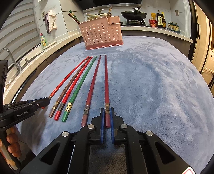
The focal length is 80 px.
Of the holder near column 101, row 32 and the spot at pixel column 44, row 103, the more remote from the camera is the holder near column 101, row 32.
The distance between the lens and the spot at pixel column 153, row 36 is 23.8 inches.
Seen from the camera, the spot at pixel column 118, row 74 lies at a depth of 7.4 inches.
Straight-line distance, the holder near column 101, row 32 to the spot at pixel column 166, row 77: 12.3 inches.
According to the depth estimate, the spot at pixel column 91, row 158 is 3.1 inches from the camera.
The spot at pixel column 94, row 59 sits 10.3 inches from the camera.
